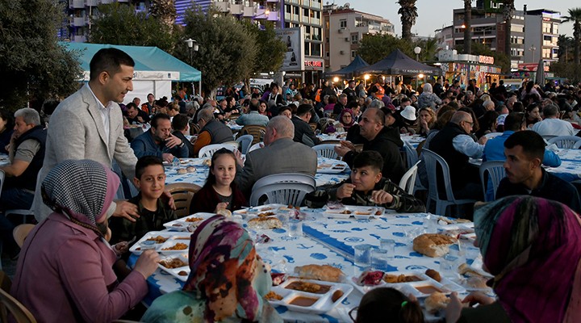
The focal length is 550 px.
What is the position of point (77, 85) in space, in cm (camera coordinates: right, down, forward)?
(-628, -224, 1623)

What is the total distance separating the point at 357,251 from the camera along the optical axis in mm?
3154

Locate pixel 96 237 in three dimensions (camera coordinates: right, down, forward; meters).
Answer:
(-0.95, 0.37, 2.70)

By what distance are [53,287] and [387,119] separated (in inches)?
331

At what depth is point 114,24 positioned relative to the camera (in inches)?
1672

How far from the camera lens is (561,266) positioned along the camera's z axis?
190 cm

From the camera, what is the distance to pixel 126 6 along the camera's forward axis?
45.8 m

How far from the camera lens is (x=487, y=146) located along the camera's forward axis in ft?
21.0

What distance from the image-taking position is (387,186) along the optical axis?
4.71 meters

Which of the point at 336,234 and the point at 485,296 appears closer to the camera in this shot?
the point at 485,296

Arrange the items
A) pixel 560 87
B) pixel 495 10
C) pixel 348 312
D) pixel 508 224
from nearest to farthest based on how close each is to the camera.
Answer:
pixel 508 224 < pixel 348 312 < pixel 560 87 < pixel 495 10

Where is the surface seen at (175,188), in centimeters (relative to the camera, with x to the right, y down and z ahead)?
(-107, 25, 513)

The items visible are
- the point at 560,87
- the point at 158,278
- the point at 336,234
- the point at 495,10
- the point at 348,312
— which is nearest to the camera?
the point at 348,312

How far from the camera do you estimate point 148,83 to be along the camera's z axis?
80.7 ft

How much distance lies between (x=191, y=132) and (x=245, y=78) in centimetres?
2469

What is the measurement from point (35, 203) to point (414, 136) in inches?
318

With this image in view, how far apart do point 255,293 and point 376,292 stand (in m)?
0.47

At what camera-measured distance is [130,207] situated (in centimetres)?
386

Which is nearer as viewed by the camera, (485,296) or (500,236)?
(500,236)

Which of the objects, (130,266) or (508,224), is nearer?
(508,224)

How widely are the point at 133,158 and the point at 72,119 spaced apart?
0.96m

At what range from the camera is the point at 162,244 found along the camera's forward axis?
346 centimetres

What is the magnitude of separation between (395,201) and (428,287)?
169 centimetres
